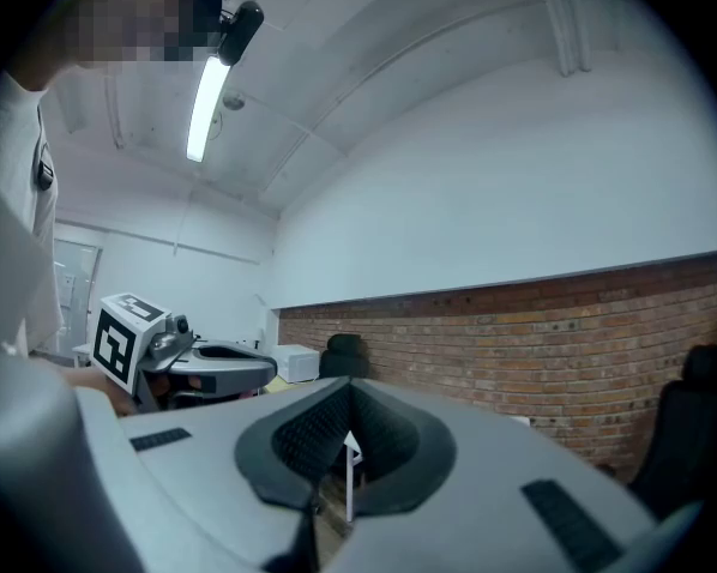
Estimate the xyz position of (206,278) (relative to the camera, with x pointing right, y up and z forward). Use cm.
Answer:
(-184.2, 10.9, 183.4)

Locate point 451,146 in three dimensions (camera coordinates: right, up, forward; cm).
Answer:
(60.6, 92.7, 95.2)

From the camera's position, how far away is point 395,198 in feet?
3.927

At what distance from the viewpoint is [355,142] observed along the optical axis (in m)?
1.597

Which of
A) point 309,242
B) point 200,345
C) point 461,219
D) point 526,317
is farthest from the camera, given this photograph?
point 309,242

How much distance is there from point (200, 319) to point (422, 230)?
2.432 meters

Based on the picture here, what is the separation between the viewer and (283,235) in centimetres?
241.5

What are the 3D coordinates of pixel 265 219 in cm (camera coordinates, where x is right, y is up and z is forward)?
(-142.4, 103.0, 253.5)

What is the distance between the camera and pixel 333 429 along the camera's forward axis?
8.3cm

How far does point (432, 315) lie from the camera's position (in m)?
1.037

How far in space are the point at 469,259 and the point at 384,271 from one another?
0.518m

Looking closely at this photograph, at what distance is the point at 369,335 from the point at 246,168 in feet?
7.848

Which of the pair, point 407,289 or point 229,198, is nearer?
point 407,289

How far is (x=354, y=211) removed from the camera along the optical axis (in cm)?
146.3

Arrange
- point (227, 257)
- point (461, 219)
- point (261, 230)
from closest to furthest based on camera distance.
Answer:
point (461, 219) → point (227, 257) → point (261, 230)

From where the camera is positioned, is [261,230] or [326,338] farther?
[261,230]

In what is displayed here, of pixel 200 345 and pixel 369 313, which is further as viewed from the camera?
pixel 369 313

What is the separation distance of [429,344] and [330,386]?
1.059 m

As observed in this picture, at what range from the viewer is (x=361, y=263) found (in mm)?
1309

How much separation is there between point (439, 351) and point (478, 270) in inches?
20.00

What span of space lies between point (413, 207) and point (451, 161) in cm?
40.0

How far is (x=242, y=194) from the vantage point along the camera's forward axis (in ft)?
7.248

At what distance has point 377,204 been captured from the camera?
4.280 ft
